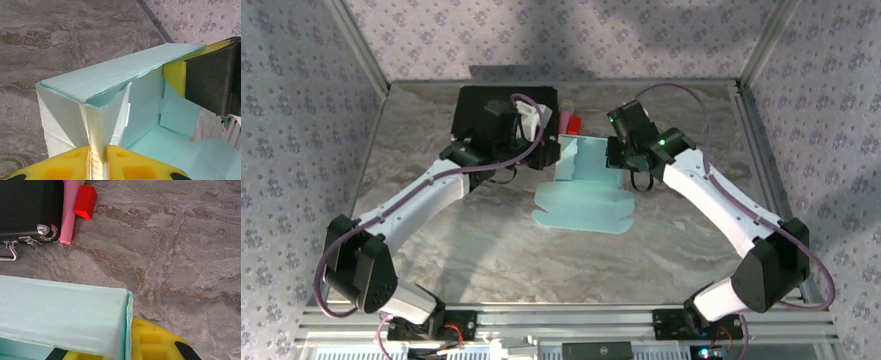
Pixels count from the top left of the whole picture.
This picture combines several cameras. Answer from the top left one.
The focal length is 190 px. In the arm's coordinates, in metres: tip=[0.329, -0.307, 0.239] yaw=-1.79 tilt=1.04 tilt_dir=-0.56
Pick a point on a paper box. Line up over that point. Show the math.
Paper box: pixel (106, 81)
Where the gripper would land: (97, 155)
Offset right in the image ≈ -0.004 m
Offset up in the image ≈ 0.033 m
Image right, in the arm's axes = (cos(yaw), sin(yaw)) = (cos(-1.79), sin(-1.79)) = (-0.217, -0.976)
Image up, in the arm's axes = (-sin(yaw), cos(yaw)) = (0.976, -0.217)
Move = offset right × image right + offset up × image up = -0.004 × (-0.217, -0.976) + 0.033 × (0.976, -0.217) = (0.033, -0.003) m
Target = tip + move = (0.329, -0.307) + (0.033, -0.003) = (0.362, -0.310) m
Distance to move = √(0.033² + (-0.003)²) = 0.033 m
Lined up before moving (within 0.02 m)? 0.033 ≥ 0.02, so no
